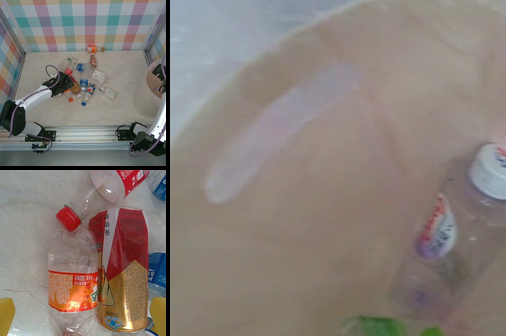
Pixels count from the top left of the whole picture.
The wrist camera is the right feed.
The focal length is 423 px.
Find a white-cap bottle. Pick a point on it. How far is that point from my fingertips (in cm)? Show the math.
Where the fingertips would meet: at (345, 295), depth ≈ 9.3 cm
White-cap bottle: at (473, 221), depth ≈ 26.4 cm
Forward = object depth − fingertip depth = 26.4 − 9.3 = 17.1 cm
Right of the fingertips ≈ 8.3 cm
Down from the fingertips ≈ 1.8 cm
Straight-line distance = √(forward² + right² + down²) = √(17.1² + 8.3² + 1.8²) = 19.1 cm
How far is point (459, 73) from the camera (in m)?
0.203
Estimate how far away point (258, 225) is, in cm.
20.5
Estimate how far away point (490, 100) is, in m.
0.217
